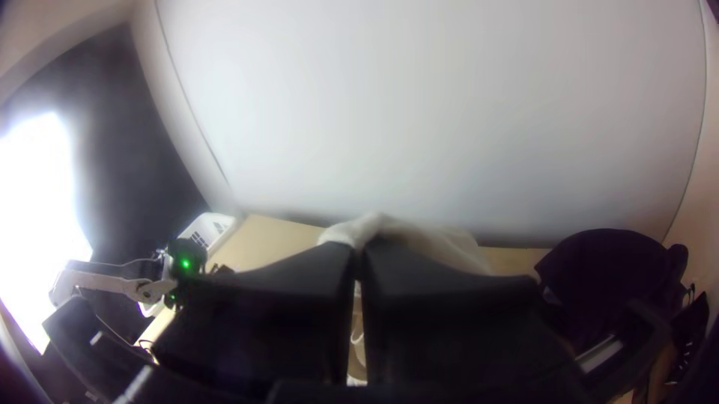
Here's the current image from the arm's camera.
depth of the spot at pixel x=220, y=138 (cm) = 104
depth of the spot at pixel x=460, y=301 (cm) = 4
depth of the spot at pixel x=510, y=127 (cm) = 48
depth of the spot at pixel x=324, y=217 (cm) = 96
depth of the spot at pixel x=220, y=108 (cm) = 92
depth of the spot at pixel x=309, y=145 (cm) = 79
